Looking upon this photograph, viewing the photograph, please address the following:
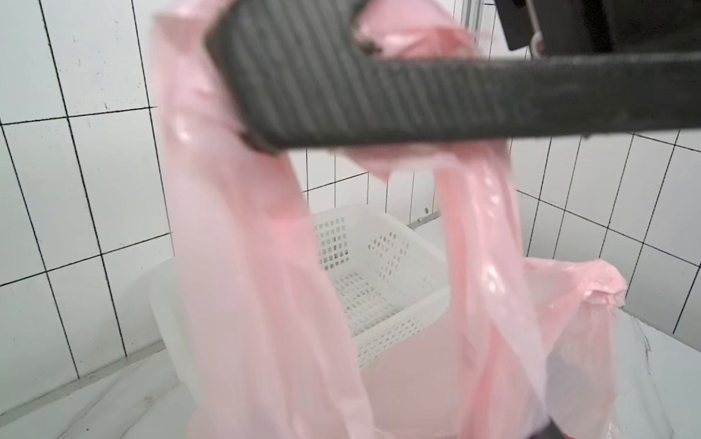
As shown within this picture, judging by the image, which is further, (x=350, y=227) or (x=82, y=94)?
(x=350, y=227)

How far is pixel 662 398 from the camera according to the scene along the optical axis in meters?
0.49

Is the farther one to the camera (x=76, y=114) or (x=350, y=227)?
(x=350, y=227)

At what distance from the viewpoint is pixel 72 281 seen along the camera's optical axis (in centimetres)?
52.1

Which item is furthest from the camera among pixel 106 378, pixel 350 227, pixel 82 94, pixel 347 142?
pixel 350 227

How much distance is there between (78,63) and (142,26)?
0.07 metres

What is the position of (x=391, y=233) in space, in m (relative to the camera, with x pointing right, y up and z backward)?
(0.070, -0.019, -0.651)

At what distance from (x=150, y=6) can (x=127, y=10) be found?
24 mm

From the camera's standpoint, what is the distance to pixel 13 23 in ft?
1.31

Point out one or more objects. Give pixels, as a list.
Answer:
- hanging handle strips (269,289)

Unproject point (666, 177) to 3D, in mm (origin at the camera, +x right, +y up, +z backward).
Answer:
(496, 62, -577)

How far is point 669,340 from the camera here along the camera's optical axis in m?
0.58

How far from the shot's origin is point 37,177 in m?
0.46

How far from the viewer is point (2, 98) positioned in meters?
0.42

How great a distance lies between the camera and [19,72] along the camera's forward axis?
1.364 feet

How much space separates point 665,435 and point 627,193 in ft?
1.12

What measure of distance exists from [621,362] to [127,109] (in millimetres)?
709

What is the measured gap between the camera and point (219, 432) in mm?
77
